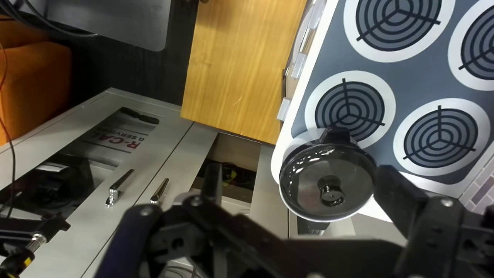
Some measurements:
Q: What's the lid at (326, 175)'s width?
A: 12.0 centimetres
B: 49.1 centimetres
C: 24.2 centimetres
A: A
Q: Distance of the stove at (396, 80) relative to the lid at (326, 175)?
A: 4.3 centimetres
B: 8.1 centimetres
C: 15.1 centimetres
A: C
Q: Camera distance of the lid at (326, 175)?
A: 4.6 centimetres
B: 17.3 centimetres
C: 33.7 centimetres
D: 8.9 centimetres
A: C
